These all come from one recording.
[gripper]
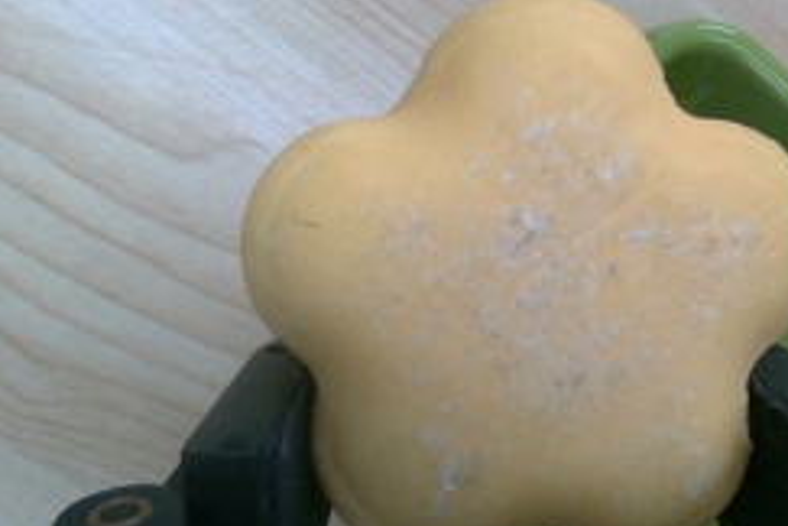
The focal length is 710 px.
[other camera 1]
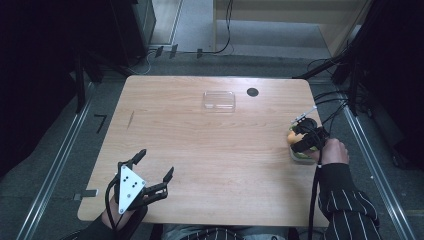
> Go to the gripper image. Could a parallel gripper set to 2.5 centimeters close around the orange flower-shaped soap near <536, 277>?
No
